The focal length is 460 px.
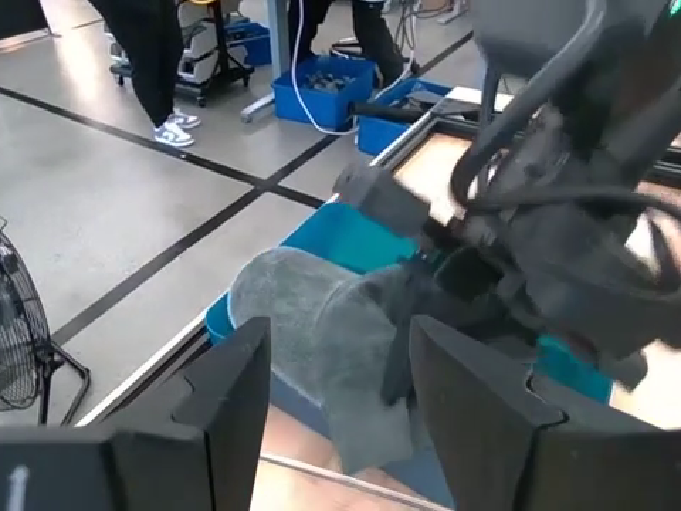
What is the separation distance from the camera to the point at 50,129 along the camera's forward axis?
104.77 inches

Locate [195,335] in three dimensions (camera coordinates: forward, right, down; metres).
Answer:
(0.380, -0.124, 0.068)

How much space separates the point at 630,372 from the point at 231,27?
331.1cm

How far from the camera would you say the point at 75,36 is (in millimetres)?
4092

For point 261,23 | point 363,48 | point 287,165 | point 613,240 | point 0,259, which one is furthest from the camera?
point 261,23

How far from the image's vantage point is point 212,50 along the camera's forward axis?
109.18 inches

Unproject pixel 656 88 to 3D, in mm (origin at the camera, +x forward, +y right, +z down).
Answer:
(191, 124, -66)

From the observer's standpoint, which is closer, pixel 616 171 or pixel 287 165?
pixel 616 171

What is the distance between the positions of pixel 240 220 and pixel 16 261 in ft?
3.278

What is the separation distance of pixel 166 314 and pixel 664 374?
147.0cm

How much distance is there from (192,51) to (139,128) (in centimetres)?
55.0

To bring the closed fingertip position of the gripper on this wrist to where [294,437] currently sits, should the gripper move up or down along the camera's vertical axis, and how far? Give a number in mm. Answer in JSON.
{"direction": "down", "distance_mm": 109}

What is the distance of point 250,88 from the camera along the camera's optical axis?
3072 mm

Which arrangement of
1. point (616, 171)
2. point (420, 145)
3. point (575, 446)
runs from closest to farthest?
point (575, 446)
point (616, 171)
point (420, 145)

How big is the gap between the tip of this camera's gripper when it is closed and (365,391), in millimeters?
124

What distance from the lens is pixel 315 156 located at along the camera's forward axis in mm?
2389

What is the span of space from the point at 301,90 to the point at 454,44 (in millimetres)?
1595

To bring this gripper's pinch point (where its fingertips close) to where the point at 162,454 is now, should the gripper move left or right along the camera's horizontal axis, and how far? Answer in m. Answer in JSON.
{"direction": "left", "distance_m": 0.018}

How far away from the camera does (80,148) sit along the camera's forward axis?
97.99 inches

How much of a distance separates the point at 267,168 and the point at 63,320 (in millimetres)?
1185

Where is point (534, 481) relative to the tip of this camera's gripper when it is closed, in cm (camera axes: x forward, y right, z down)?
(-4.8, 2.5, 0.9)

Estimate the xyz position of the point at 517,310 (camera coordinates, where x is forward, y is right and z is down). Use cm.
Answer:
(20.7, 7.6, 2.4)

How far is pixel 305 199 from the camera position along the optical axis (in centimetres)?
209.6

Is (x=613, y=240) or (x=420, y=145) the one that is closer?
(x=613, y=240)

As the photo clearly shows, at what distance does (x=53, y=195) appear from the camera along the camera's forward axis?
212.9 cm

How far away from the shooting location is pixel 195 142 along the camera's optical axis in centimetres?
251.6

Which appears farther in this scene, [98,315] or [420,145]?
[98,315]
